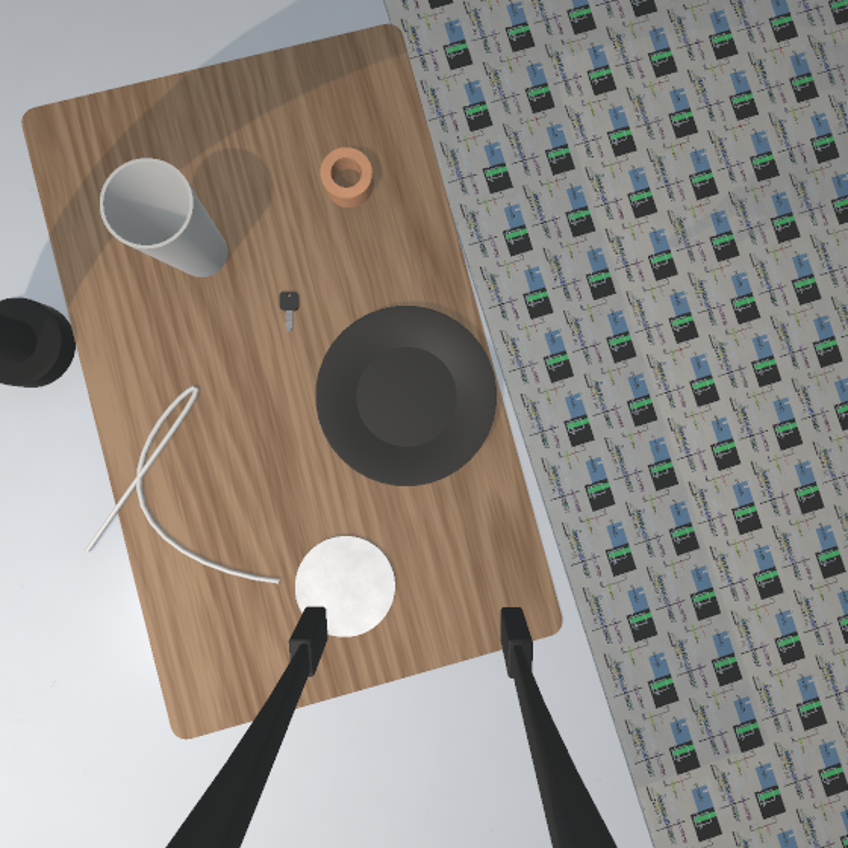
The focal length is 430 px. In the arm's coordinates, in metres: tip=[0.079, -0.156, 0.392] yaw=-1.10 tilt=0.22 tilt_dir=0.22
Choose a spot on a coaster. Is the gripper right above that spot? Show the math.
Coaster: at (347, 583)
Where the gripper would land: (413, 497)
Gap right in the picture ~ -0.070 m
Gap up in the picture ~ -0.088 m
Picture right, in the arm's axes = (cos(yaw), sin(yaw)) = (cos(-1.10), sin(-1.10)) = (0.454, -0.891)
Picture up, in the arm's axes = (-sin(yaw), cos(yaw)) = (0.891, 0.454)
Move = gap right * picture right + gap up * picture up = -0.070 * (0.454, -0.891) + (-0.088) * (0.891, 0.454) = (-0.110, 0.022) m
Target = tip + move = (0.079, -0.156) + (-0.110, 0.022) = (-0.031, -0.134) m
Length of the move = sqrt((-0.110)**2 + 0.022**2) = 0.112 m
Lined up (within 0.02 m)? 0.112 >= 0.02, so no
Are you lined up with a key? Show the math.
Key: at (288, 306)
Where the gripper would land: (413, 497)
Gap right in the picture ~ -0.132 m
Gap up in the picture ~ 0.203 m
Picture right, in the arm's axes = (cos(yaw), sin(yaw)) = (cos(-1.10), sin(-1.10)) = (0.454, -0.891)
Picture up, in the arm's axes = (-sin(yaw), cos(yaw)) = (0.891, 0.454)
Move = gap right * picture right + gap up * picture up = -0.132 * (0.454, -0.891) + 0.203 * (0.891, 0.454) = (0.121, 0.210) m
Target = tip + move = (0.079, -0.156) + (0.121, 0.210) = (0.200, 0.054) m
Length of the move = sqrt(0.121**2 + 0.210**2) = 0.242 m
Lined up (within 0.02 m)? 0.242 >= 0.02, so no
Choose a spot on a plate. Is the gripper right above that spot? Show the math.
Plate: at (406, 395)
Where the gripper would land: (413, 497)
Gap right in the picture ~ -0.007 m
Gap up in the picture ~ 0.108 m
Picture right, in the arm's axes = (cos(yaw), sin(yaw)) = (cos(-1.10), sin(-1.10)) = (0.454, -0.891)
Picture up, in the arm's axes = (-sin(yaw), cos(yaw)) = (0.891, 0.454)
Move = gap right * picture right + gap up * picture up = -0.007 * (0.454, -0.891) + 0.108 * (0.891, 0.454) = (0.093, 0.055) m
Target = tip + move = (0.079, -0.156) + (0.093, 0.055) = (0.172, -0.101) m
Length of the move = sqrt(0.093**2 + 0.055**2) = 0.108 m
Lined up (within 0.02 m)? 0.108 >= 0.02, so no
